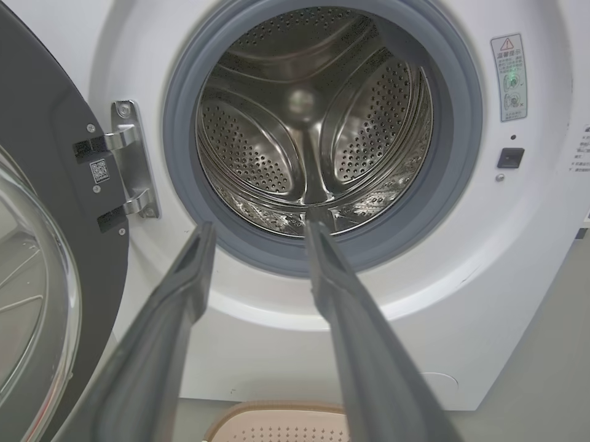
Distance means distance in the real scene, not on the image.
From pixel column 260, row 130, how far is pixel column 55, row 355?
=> 58.8 cm.
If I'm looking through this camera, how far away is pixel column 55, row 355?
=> 20.6 cm.
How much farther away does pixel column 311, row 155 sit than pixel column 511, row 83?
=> 43.4 cm.
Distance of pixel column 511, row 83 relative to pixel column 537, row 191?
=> 12.2 cm.
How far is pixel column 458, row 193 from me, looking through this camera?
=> 36.0 cm.
